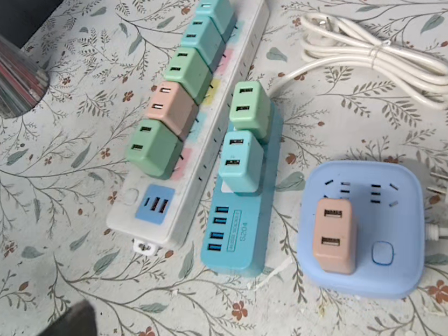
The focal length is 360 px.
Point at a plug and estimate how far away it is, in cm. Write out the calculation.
Pixel: (336, 219)
Edge pixels: (313, 234), (356, 237)
Span in the image = sqrt((356 - 313)**2 + (237 - 234)**2) = 43 px
True span ~ 2.9 cm
Depth = focal length * true span / span in the image = 360 * 2.9 / 43 = 24.3 cm
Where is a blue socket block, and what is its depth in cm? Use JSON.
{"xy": [214, 6], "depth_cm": 40.8}
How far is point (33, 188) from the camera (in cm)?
45.0
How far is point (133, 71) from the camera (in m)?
0.510
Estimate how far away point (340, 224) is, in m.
0.248
